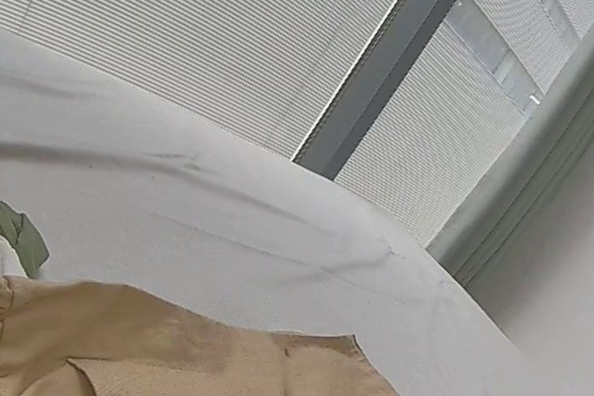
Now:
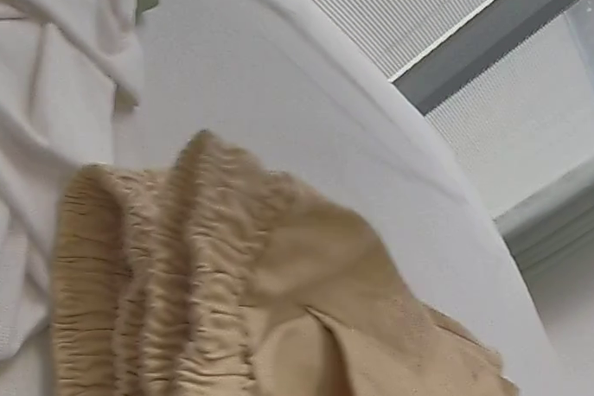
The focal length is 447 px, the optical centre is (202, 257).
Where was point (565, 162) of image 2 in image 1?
[487, 154]
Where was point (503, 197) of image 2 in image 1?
[441, 205]
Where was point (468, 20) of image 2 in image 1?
[357, 60]
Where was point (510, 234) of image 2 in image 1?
[459, 236]
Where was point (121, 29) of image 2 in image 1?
hidden
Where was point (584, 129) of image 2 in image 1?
[494, 119]
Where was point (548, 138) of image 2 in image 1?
[464, 139]
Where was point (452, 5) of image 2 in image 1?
[338, 52]
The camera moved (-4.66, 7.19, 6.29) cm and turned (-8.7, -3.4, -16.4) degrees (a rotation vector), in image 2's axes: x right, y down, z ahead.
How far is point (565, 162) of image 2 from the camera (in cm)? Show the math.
Match in image 1: (487, 154)
Lens distortion: too large to triangulate
Depth by eye: about 137.9 cm
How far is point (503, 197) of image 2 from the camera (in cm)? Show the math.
Match in image 1: (441, 205)
Lens distortion: too large to triangulate
Depth by eye: about 152.4 cm
